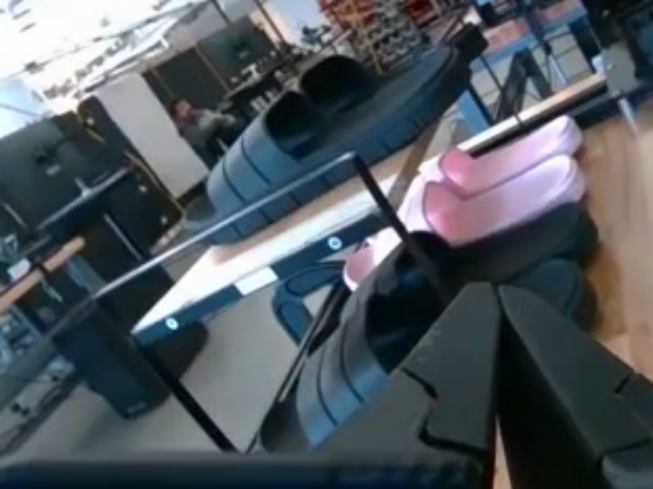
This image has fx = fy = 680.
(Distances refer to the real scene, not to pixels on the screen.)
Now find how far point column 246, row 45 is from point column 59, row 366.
~2.54 m.

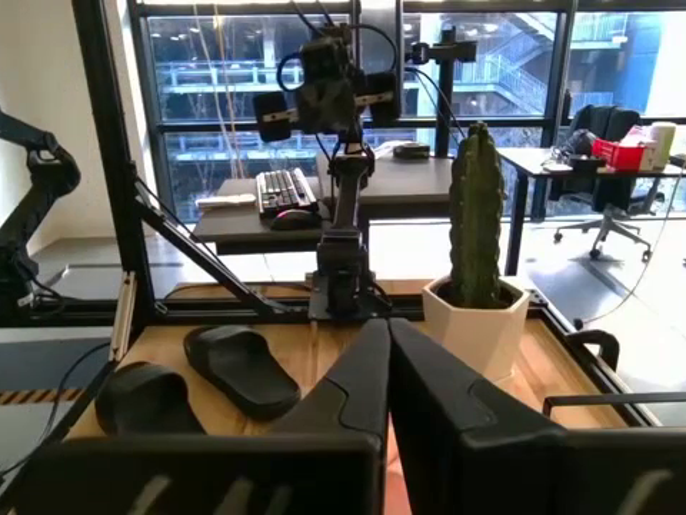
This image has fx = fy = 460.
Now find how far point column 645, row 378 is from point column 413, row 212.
~1.78 m.

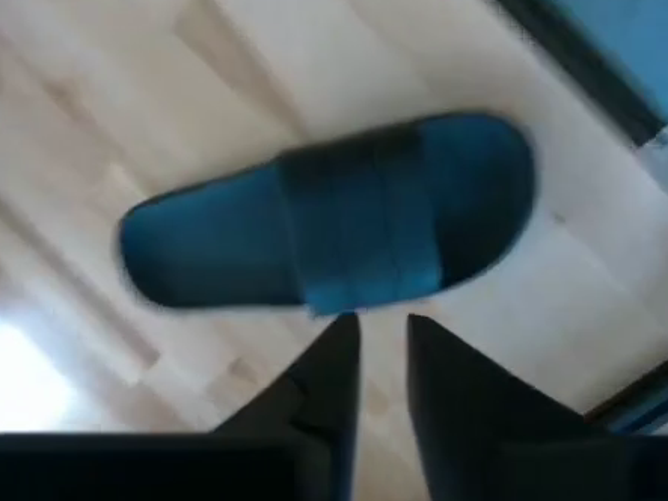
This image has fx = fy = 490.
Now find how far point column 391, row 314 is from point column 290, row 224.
~0.11 m.

